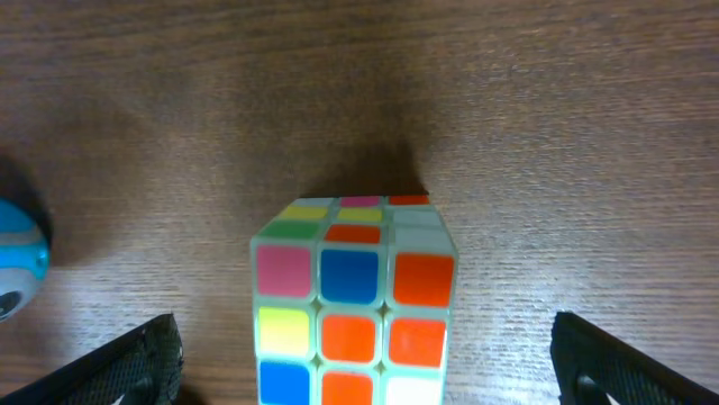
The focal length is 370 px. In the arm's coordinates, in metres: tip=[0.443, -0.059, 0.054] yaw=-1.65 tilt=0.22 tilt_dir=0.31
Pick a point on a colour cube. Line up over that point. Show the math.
Colour cube: at (355, 258)
Spot straight below the gripper: (357, 323)
Offset right in the picture ≈ -0.001 m
Offset up in the picture ≈ 0.019 m
Picture right, in the arm's axes = (cos(yaw), sin(yaw)) = (cos(-1.65), sin(-1.65)) = (-0.079, -0.997)
Picture up, in the arm's axes = (-sin(yaw), cos(yaw)) = (0.997, -0.079)
Move = offset right * picture right + offset up * picture up = -0.001 * (-0.079, -0.997) + 0.019 * (0.997, -0.079) = (0.019, -0.001) m
Target = tip + move = (0.443, -0.059) + (0.019, -0.001) = (0.462, -0.060) m
Distance to move = sqrt(0.019^2 + (-0.001)^2) = 0.019 m
Lined up to begin with (within 0.02 m)? 0.019 < 0.02, so yes
